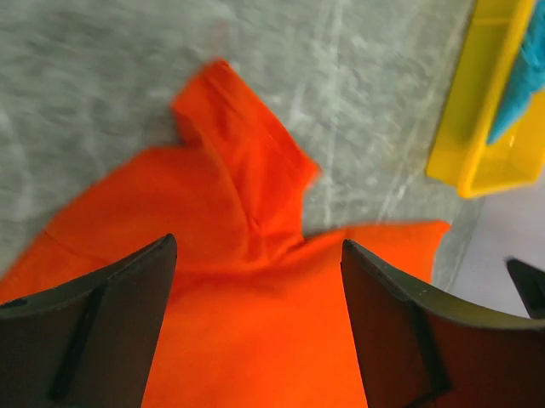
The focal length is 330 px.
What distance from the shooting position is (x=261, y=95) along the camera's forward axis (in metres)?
0.237

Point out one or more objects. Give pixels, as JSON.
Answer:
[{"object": "shirt", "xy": [248, 340]}]

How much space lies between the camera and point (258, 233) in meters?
0.254

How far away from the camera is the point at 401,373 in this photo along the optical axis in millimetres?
81

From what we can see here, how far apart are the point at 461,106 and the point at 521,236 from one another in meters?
0.416

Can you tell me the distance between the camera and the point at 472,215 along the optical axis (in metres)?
0.652

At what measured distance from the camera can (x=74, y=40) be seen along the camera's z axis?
157mm

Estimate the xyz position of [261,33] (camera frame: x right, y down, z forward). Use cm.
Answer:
(-0.6, -11.5, 22.0)

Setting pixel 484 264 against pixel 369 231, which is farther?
pixel 484 264

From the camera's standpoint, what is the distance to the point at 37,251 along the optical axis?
0.577 feet

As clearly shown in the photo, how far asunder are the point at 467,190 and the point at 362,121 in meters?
0.179

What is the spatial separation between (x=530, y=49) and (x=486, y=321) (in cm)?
41.7

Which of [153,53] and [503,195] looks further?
[503,195]

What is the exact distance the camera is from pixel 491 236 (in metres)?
0.694

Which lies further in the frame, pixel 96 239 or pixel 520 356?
pixel 96 239

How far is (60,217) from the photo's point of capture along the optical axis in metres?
0.179

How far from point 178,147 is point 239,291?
0.121 meters

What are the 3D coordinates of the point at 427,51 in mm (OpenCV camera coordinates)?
(168, -166, 354)
